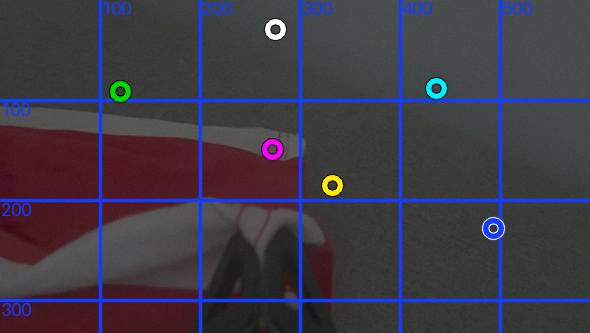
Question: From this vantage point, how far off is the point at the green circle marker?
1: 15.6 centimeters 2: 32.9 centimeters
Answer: 2

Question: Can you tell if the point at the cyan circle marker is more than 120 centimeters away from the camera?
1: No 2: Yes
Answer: 1

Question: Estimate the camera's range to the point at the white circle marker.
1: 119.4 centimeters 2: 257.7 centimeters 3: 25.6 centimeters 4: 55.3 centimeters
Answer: 4

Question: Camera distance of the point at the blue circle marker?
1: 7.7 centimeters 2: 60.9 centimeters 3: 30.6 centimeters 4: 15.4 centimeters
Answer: 3

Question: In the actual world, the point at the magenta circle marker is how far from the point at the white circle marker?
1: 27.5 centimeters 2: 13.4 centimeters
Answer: 1

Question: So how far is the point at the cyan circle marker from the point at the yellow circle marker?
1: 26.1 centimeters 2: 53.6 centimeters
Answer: 1

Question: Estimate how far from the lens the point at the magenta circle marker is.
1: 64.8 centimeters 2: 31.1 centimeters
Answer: 2

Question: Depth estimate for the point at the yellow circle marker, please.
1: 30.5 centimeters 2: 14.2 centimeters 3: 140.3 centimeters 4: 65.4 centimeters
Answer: 1

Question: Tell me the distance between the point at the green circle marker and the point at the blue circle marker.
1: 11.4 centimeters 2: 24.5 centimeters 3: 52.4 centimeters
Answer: 2

